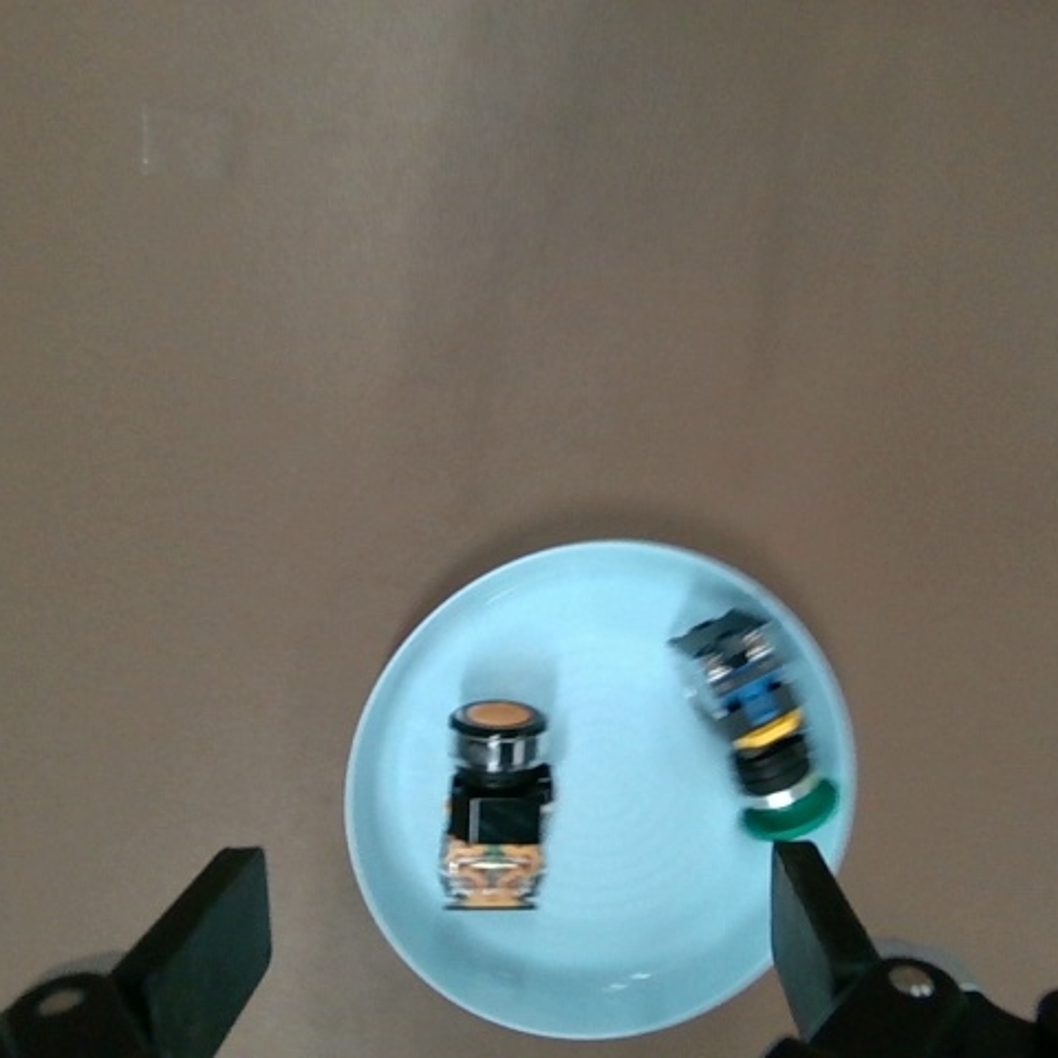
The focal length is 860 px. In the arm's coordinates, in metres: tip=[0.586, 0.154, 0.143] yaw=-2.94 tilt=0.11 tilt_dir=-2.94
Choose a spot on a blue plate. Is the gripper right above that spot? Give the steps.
Blue plate: at (646, 931)
Going straight down, the gripper lands at: (506, 671)
Offset right in the picture ~ 0.053 m
Offset up in the picture ~ -0.107 m
Picture right, in the arm's axes = (cos(yaw), sin(yaw)) = (cos(-2.94), sin(-2.94)) = (-0.980, -0.200)
Picture up, in the arm's axes = (-sin(yaw), cos(yaw)) = (0.200, -0.980)
Move = offset right * picture right + offset up * picture up = 0.053 * (-0.980, -0.200) + (-0.107) * (0.200, -0.980) = (-0.073, 0.094) m
Target = tip + move = (0.586, 0.154) + (-0.073, 0.094) = (0.513, 0.248) m
Distance to move = sqrt((-0.073)**2 + 0.094**2) = 0.119 m
Lined up (within 0.02 m)? 0.119 >= 0.02, so no
